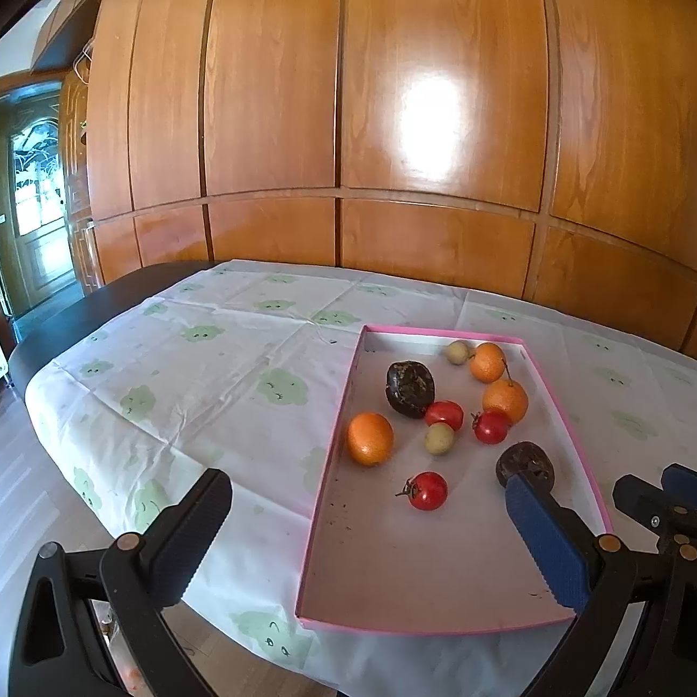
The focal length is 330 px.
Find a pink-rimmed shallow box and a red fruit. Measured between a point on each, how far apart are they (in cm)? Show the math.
Pink-rimmed shallow box: pixel (392, 567), depth ~ 17.1 cm
Red fruit: pixel (446, 412), depth ~ 25.2 cm
Gap in the image plane ~ 9.6 cm
Depth gap = 25.2 - 17.1 = 8.1 cm
Straight-line distance = sqrt(gap in the image plane**2 + depth gap**2) = sqrt(9.6**2 + 8.1**2) = 12.6 cm
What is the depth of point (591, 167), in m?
0.371
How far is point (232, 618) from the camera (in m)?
0.144
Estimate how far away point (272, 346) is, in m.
0.377
